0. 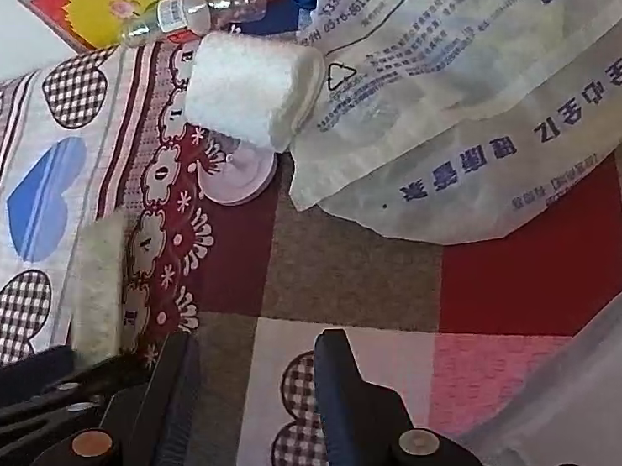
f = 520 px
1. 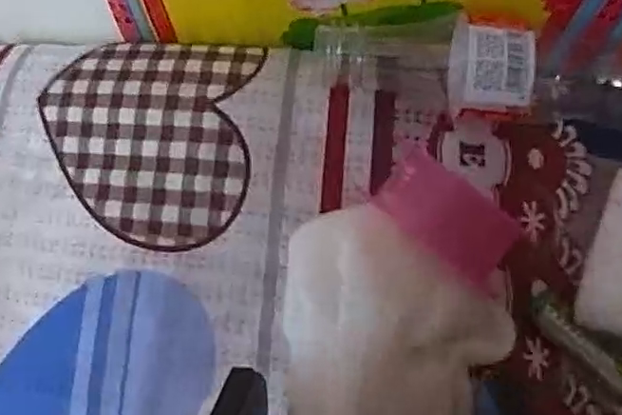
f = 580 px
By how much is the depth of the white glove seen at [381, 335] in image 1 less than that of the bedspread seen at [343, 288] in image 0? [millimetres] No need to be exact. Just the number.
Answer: 94
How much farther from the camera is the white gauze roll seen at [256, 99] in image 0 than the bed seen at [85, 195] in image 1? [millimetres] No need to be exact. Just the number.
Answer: 77
